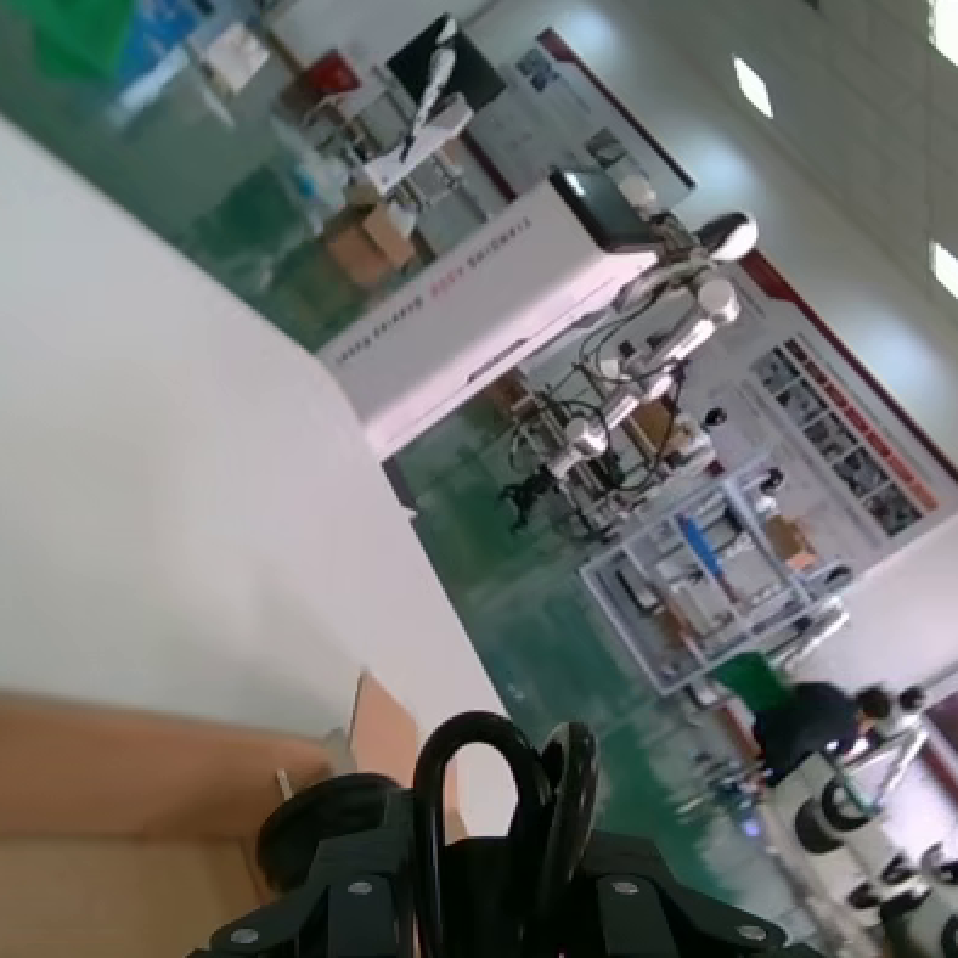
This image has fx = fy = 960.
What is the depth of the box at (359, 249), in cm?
528.0
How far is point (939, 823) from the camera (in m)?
6.033
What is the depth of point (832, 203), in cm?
737.3
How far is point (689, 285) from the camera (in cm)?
256.6
